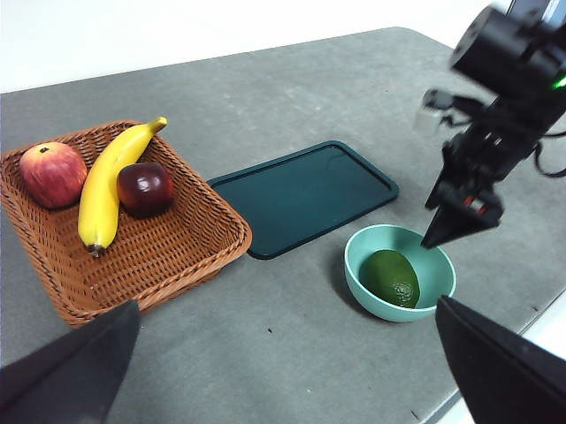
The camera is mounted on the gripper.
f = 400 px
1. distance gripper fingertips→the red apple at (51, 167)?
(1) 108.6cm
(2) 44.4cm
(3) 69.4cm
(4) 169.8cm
2
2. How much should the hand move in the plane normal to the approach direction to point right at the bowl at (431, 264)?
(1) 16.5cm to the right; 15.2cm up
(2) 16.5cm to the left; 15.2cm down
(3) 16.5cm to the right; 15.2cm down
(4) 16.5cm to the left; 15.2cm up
3
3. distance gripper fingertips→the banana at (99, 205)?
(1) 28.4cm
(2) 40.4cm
2
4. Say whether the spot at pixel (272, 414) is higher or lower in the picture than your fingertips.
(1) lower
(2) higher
1
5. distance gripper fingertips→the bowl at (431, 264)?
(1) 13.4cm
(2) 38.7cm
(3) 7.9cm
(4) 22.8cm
2
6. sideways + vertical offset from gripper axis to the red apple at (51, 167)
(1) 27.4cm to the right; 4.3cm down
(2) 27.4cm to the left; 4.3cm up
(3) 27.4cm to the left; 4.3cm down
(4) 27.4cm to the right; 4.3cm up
3
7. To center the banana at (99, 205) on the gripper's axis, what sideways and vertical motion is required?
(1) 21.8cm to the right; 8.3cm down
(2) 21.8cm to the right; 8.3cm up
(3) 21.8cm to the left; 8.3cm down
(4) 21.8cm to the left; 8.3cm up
3
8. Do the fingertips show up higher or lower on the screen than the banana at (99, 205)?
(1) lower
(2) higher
1
